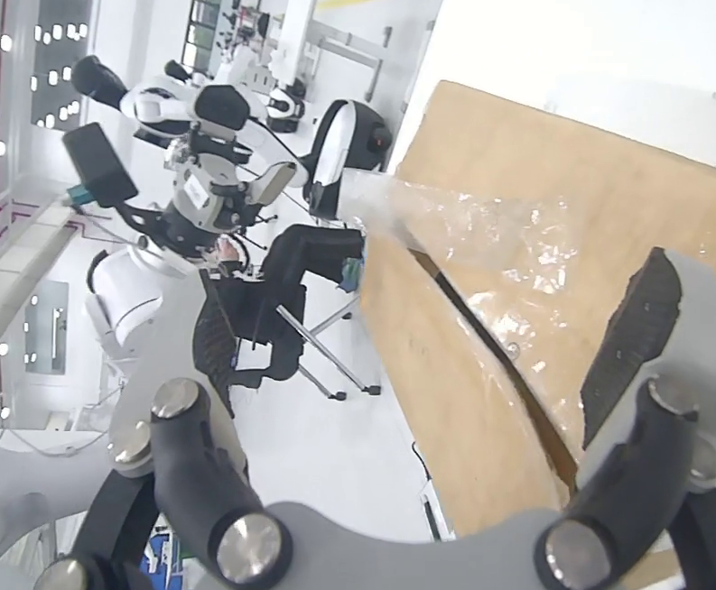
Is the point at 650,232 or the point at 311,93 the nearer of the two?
the point at 650,232

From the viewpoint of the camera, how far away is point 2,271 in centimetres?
696.4

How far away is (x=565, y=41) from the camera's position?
1.386 feet

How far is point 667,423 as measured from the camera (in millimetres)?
68

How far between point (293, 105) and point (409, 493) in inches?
147.70

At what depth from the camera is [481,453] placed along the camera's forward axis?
244 millimetres

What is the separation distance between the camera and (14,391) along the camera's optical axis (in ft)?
23.90

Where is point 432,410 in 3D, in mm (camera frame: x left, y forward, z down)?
(-49, 303, 81)

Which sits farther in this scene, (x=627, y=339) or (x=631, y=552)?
(x=627, y=339)

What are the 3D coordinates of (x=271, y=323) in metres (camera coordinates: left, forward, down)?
(0.397, 2.036, 0.127)

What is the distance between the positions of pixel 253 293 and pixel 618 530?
199.0 cm

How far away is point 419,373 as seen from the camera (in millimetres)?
325

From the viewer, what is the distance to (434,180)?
333mm

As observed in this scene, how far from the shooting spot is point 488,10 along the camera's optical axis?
22.48 inches

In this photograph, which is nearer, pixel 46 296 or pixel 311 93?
pixel 311 93

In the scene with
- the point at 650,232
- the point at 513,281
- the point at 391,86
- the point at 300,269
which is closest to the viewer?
the point at 650,232

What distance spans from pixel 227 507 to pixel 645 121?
0.41 metres

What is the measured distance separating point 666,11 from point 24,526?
0.84 metres

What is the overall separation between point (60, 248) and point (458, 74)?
819.9 cm

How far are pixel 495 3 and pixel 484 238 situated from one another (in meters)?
0.50

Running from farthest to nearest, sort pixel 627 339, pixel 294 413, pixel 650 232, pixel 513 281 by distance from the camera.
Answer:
pixel 294 413
pixel 513 281
pixel 650 232
pixel 627 339

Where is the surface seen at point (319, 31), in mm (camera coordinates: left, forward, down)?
(200, 1922, -1204)

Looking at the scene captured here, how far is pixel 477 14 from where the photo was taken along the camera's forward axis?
598 mm
